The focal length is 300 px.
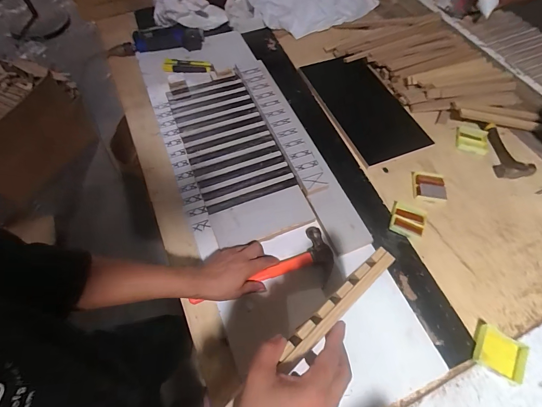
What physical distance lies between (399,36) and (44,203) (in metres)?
1.486

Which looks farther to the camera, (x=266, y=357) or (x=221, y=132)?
(x=221, y=132)

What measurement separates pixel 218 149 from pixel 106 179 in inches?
38.03

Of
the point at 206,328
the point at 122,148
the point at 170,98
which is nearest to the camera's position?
the point at 206,328

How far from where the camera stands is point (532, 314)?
20.57 inches

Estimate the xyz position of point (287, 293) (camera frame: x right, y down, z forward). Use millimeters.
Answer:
(29, 154, 515)

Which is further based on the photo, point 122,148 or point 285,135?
point 122,148

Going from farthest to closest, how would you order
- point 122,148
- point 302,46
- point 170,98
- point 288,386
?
1. point 122,148
2. point 302,46
3. point 170,98
4. point 288,386

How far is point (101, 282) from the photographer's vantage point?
387 mm

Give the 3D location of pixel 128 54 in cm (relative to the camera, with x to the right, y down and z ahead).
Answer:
(-37.8, -39.3, 79.9)

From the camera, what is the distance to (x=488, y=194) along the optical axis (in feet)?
2.124

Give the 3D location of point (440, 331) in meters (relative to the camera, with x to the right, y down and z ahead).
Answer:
(0.286, 0.216, 0.509)

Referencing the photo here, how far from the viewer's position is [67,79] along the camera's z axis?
1416mm

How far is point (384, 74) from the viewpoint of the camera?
2.599 feet

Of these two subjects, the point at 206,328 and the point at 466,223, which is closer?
the point at 206,328

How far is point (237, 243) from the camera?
544mm

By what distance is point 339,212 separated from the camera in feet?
1.875

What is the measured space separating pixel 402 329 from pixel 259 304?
0.233 meters

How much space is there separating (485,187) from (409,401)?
1.528ft

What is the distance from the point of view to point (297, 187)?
0.596 metres

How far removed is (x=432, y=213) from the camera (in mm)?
613

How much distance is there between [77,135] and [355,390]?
54.59 inches

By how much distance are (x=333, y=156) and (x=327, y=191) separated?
16.0cm
